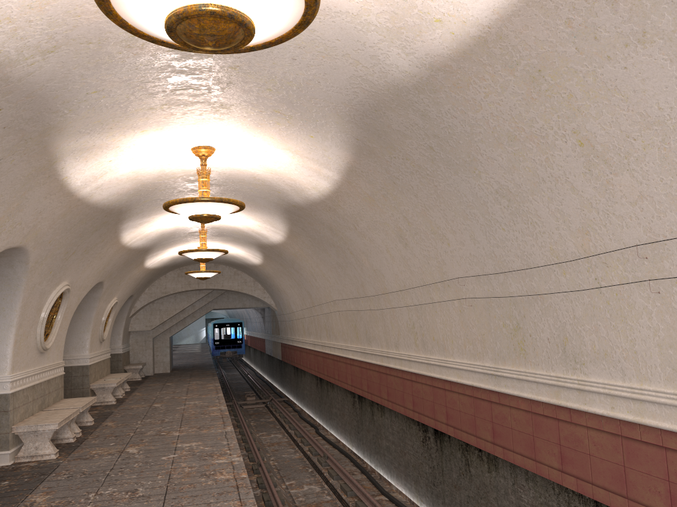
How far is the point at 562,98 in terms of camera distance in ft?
11.9

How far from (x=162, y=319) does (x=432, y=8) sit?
1973 centimetres

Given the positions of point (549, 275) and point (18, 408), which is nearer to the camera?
point (549, 275)

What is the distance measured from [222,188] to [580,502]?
688cm

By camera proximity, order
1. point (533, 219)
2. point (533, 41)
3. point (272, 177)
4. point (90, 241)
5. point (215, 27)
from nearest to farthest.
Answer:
point (215, 27), point (533, 41), point (533, 219), point (272, 177), point (90, 241)

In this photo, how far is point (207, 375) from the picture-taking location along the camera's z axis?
20577 mm

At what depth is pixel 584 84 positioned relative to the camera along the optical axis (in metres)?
3.43

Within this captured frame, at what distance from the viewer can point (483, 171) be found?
16.1ft

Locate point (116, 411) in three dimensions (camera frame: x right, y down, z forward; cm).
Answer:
(-485, 346, 1283)

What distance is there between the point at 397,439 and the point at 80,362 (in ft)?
27.6

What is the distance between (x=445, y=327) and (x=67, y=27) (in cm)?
510

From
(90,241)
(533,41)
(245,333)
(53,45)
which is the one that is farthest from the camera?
(245,333)

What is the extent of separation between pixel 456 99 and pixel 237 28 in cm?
225

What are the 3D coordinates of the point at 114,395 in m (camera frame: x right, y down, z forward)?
(-5.83, 3.71, 15.27)

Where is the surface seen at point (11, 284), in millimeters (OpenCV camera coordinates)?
(-4466, 420, 8009)

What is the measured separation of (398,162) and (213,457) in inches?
189

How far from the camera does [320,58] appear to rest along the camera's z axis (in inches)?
186

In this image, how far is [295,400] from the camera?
2000cm

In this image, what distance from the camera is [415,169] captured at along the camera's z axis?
5.79m

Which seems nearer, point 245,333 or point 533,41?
point 533,41

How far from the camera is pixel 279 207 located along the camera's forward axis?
33.1 ft

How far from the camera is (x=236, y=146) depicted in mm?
7317
